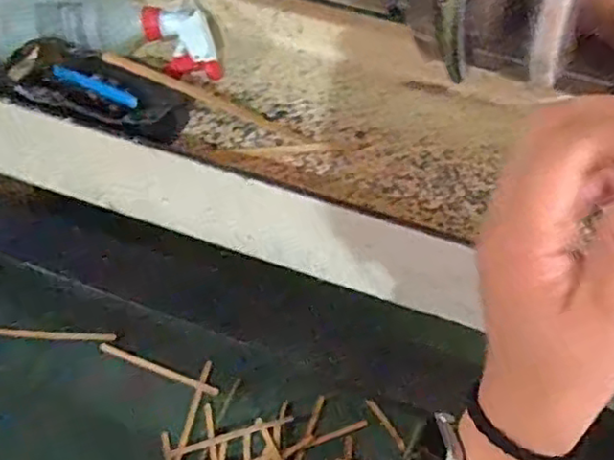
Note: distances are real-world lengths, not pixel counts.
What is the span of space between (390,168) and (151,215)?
8.70 inches

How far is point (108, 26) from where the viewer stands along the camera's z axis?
0.635 m

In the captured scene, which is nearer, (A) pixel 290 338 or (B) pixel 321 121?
(B) pixel 321 121

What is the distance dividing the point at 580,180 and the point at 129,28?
1.776 feet

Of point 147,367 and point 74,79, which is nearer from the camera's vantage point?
point 74,79

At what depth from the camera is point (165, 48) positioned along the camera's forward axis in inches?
26.15

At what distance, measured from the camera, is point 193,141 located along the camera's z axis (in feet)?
1.935

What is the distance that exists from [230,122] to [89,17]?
156mm

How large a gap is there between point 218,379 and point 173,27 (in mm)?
465

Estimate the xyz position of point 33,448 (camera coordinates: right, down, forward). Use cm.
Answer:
(-35.1, 28.5, 87.9)

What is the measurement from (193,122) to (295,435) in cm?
43.5

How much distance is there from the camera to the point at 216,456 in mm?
831

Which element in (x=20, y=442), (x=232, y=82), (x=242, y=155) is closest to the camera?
(x=242, y=155)

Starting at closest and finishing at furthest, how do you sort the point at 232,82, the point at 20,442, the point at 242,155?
the point at 242,155
the point at 232,82
the point at 20,442

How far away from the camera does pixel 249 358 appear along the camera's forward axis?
0.886 m

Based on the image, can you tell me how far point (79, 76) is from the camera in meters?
0.622

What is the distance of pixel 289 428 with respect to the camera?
84.2cm

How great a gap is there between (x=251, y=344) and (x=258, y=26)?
0.419 metres

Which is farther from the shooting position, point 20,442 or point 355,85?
point 20,442

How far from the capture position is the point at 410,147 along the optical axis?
1.873 ft

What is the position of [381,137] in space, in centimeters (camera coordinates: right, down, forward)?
(6.7, -8.1, 58.0)

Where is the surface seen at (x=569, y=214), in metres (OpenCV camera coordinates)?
(0.087, -0.005, 0.210)

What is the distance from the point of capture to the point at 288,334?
889mm
